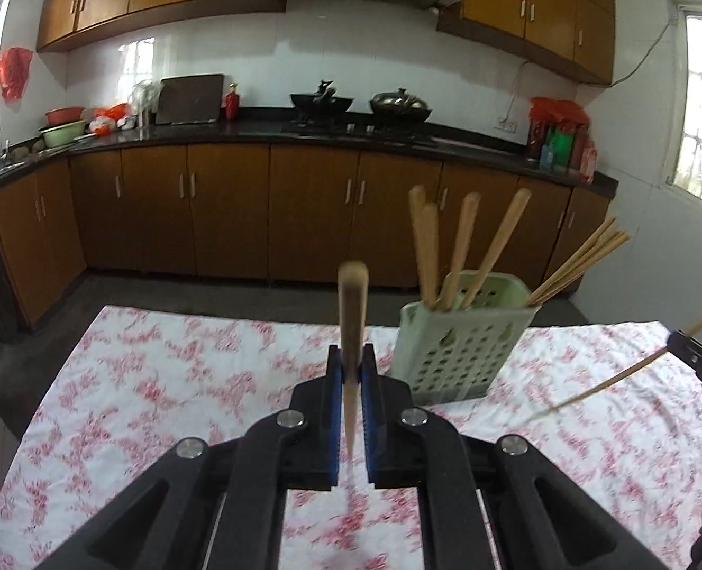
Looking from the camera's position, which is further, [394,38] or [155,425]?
[394,38]

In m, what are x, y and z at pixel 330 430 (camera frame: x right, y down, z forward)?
(-0.005, 0.039, 0.080)

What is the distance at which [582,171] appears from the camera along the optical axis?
1448mm

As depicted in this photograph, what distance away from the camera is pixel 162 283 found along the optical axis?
1.503 m

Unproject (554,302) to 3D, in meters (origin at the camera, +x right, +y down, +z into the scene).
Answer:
(1.297, 0.121, 1.782)

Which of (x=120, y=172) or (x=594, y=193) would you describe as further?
(x=594, y=193)

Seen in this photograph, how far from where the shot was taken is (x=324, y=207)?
1.381 m

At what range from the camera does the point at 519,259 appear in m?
1.600

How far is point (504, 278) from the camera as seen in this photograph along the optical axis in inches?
12.67

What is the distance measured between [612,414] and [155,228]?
5.676ft

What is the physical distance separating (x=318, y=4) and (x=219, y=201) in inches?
49.14

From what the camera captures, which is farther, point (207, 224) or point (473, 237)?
point (473, 237)

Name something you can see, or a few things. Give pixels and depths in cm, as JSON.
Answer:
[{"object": "pale green perforated holder", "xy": [450, 349], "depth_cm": 29.6}, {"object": "floral tablecloth", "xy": [152, 386], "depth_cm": 30.7}, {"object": "bamboo chopstick", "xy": [353, 301], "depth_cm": 9.6}]

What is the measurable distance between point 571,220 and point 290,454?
191.1cm

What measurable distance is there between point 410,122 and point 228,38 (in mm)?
1153

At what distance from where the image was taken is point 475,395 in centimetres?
35.8

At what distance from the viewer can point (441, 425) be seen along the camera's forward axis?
0.077 meters

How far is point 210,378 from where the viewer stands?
33.6 cm
